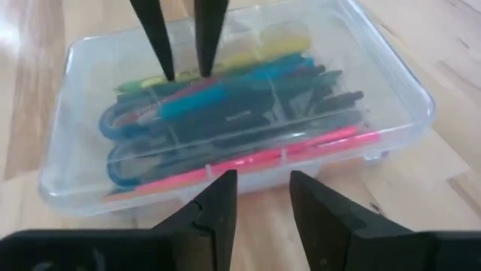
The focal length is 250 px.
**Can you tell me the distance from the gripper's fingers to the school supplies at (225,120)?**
The school supplies at (225,120) is 7 cm away.

